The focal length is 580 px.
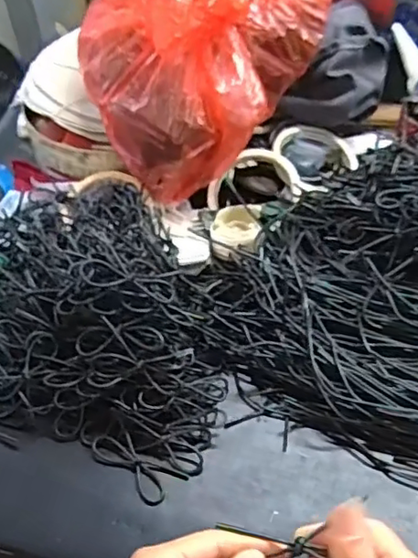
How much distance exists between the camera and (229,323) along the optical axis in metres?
0.52

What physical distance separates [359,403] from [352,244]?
0.15 meters

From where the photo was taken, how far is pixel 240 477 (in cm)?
42.6

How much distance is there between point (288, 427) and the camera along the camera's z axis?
0.46 metres

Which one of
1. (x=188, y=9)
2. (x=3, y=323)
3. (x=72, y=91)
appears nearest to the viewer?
(x=3, y=323)

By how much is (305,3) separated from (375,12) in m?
0.12

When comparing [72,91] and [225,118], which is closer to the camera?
[225,118]

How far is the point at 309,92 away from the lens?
647 mm

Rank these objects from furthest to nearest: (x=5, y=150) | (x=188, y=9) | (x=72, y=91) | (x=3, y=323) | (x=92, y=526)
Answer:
(x=5, y=150) > (x=72, y=91) > (x=188, y=9) > (x=3, y=323) > (x=92, y=526)

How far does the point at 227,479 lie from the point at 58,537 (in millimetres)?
135

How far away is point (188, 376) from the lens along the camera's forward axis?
18.62 inches

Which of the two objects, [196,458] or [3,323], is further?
[3,323]

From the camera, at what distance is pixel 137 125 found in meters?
0.56

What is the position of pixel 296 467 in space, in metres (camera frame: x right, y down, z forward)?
(0.069, 0.149, 0.432)

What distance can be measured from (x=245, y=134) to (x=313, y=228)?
10.5 centimetres

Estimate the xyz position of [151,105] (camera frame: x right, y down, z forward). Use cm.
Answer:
(-5.1, -14.6, 56.9)

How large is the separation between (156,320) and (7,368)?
131 millimetres

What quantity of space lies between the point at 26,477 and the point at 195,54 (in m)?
0.39

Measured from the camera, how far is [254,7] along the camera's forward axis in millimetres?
568

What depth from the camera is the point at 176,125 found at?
1.847 ft

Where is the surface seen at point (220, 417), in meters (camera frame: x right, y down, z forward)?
(0.010, 0.117, 0.469)

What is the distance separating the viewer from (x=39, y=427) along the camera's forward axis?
1.515 ft

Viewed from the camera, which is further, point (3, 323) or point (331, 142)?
point (331, 142)
